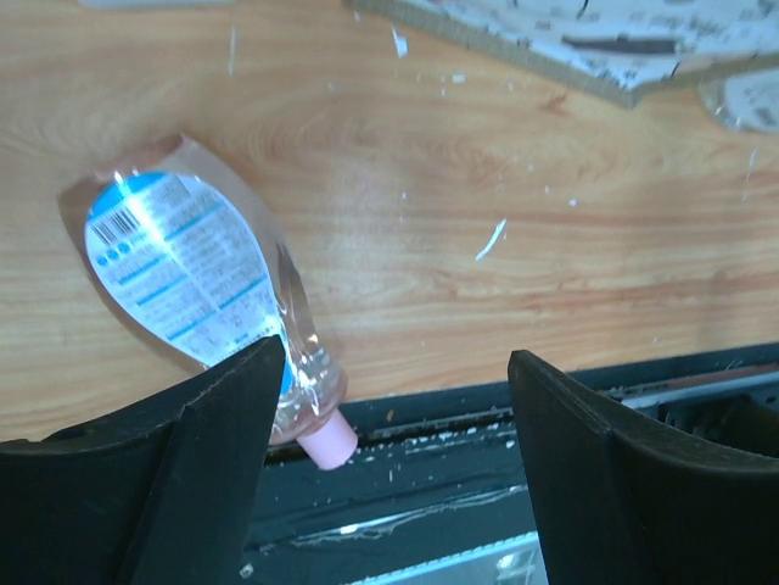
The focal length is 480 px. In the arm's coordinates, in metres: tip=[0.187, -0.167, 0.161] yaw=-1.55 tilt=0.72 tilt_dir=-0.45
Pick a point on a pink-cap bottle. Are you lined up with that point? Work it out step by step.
Pink-cap bottle: pixel (183, 244)
Going straight down, the gripper lands at: (303, 268)
Gap right in the image ≈ -0.064 m
Gap up in the image ≈ 0.023 m
Image right, in the arm's axes = (cos(yaw), sin(yaw)) = (cos(-1.55), sin(-1.55)) = (0.021, -1.000)
Image up, in the arm's axes = (-sin(yaw), cos(yaw)) = (1.000, 0.021)
Move = gap right × image right + gap up × image up = -0.064 × (0.021, -1.000) + 0.023 × (1.000, 0.021) = (0.022, 0.064) m
New position = tip + move = (0.187, -0.167) + (0.022, 0.064) = (0.209, -0.103) m
Distance to move = √(0.022² + 0.064²) = 0.068 m
Lined up (within 0.02 m)? 0.068 ≥ 0.02, so no
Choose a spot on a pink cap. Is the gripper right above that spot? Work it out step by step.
Pink cap: pixel (329, 445)
Going straight down, the gripper lands at: (303, 268)
Gap right in the image ≈ 0.006 m
Gap up in the image ≈ -0.099 m
Image right, in the arm's axes = (cos(yaw), sin(yaw)) = (cos(-1.55), sin(-1.55)) = (0.021, -1.000)
Image up, in the arm's axes = (-sin(yaw), cos(yaw)) = (1.000, 0.021)
Move = gap right × image right + gap up × image up = 0.006 × (0.021, -1.000) + (-0.099) × (1.000, 0.021) = (-0.099, -0.008) m
New position = tip + move = (0.187, -0.167) + (-0.099, -0.008) = (0.088, -0.175) m
Distance to move = √((-0.099)² + (-0.008)²) = 0.099 m
Lined up (within 0.02 m)? 0.099 ≥ 0.02, so no
